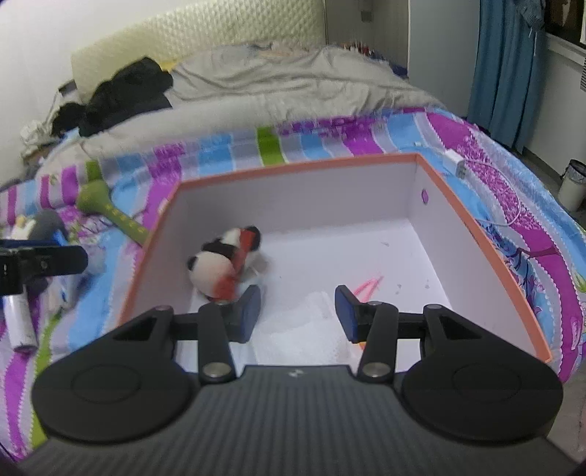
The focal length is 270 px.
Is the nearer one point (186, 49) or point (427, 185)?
point (427, 185)

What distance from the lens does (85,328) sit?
11.71 inches

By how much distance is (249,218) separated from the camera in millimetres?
392

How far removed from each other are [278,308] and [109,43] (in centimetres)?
204.2

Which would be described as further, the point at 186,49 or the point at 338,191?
the point at 186,49

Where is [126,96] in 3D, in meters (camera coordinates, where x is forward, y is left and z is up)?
(0.793, 0.642, 0.499)

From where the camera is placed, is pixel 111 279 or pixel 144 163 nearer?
pixel 111 279

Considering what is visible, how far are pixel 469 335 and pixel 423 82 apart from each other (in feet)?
6.62

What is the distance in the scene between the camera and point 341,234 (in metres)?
0.40

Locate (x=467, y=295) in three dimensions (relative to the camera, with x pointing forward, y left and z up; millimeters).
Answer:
(244, -184, -72)

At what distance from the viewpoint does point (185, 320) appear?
9.1cm

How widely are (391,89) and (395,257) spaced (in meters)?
0.61

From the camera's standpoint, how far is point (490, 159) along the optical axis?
47.5 centimetres

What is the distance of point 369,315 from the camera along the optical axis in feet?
0.33

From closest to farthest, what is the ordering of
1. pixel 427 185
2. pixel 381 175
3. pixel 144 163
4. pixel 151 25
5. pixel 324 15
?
pixel 427 185
pixel 381 175
pixel 144 163
pixel 151 25
pixel 324 15

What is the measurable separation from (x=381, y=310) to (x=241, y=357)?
0.739 feet

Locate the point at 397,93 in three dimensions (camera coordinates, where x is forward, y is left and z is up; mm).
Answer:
(701, -300, 400)

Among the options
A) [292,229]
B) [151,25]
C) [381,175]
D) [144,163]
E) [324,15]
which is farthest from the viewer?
[324,15]

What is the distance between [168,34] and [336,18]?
3.859 feet

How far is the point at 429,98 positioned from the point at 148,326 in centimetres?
93.8

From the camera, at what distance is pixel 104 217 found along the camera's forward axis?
488mm

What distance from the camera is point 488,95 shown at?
156.5 cm

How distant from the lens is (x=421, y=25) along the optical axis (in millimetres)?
1264
